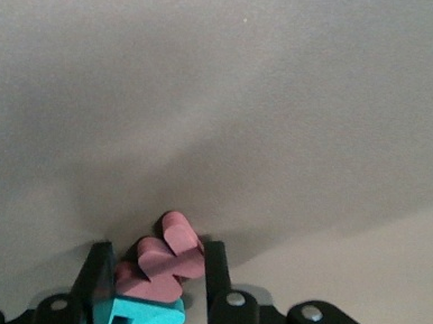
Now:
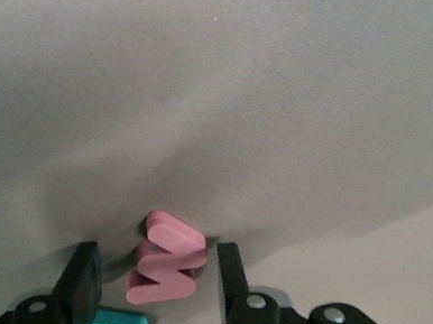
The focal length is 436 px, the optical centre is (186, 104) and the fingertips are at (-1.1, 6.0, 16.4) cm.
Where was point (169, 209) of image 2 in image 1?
[181, 209]
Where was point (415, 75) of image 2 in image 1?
out of view
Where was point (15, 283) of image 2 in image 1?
[38, 279]
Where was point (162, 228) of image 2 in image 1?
[176, 226]
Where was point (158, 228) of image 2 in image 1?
[173, 226]
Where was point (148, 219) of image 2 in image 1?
[164, 219]
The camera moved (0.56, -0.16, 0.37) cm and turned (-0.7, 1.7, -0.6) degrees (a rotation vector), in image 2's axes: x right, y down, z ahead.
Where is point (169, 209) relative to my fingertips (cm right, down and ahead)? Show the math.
Match in image 1: (181, 209)
Lens distortion: small
Corrected for the turn = (181, 209) rotated by (0.7, -1.7, 0.6) degrees = (167, 203)
Parallax in y = 203 - 209 = -6 px, too small to triangulate
Depth ~ 15.4 cm
Right of the camera = (x - centre x) * depth / focal length = (169 - 186) * 15.4 / 436 = -0.6 cm
Down from the camera = (y - centre y) * depth / focal length = (209 - 104) * 15.4 / 436 = 3.7 cm
From the fingertips = (right, down, depth) - fingertips = (-0.6, 3.7, 15.4) - (-1.1, 6.0, 16.4) = (0.5, -2.3, -1.0) cm
Would closing now pinch that exact spot? no
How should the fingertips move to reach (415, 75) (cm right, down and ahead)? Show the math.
Match in image 1: out of view, so can't triangulate
Depth ~ 14.6 cm
Right of the camera = (x - centre x) * depth / focal length = (415 - 186) * 14.6 / 436 = 7.7 cm
Down from the camera = (y - centre y) * depth / focal length = (75 - 104) * 14.6 / 436 = -1.0 cm
From the fingertips = (right, down, depth) - fingertips = (7.7, -1.0, 14.6) - (-1.1, 6.0, 16.4) = (8.8, -7.0, -1.8) cm
Would closing now pinch that exact spot? no
